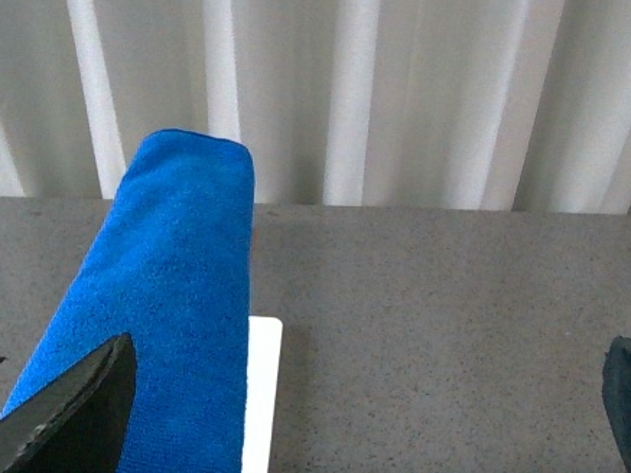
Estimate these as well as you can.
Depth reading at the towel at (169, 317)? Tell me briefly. About 261 millimetres.
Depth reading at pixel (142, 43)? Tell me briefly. About 621 millimetres.
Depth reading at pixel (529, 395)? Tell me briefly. About 464 millimetres.
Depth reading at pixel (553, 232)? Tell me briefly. About 694 millimetres.
